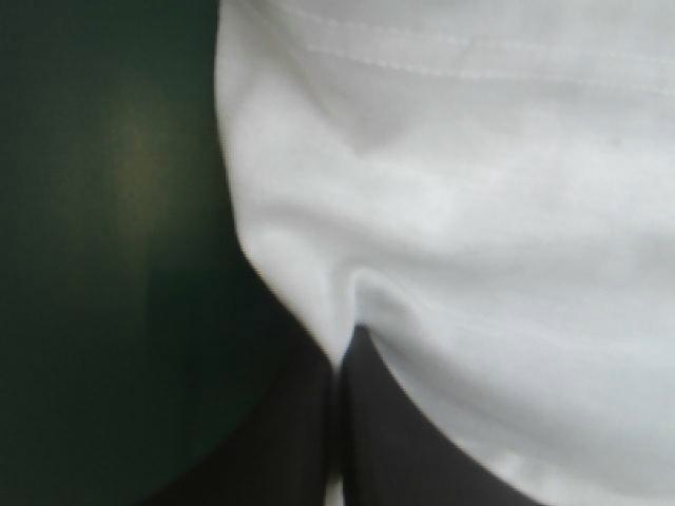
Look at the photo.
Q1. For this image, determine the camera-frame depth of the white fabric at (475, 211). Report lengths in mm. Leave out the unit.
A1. 110

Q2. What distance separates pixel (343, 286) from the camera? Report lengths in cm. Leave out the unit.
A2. 11.2

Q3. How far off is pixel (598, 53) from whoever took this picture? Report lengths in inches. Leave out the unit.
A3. 4.1

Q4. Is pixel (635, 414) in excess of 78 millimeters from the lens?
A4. Yes.

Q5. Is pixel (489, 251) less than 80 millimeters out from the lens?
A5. No.

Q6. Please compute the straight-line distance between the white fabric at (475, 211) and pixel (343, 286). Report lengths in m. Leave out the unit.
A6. 0.032

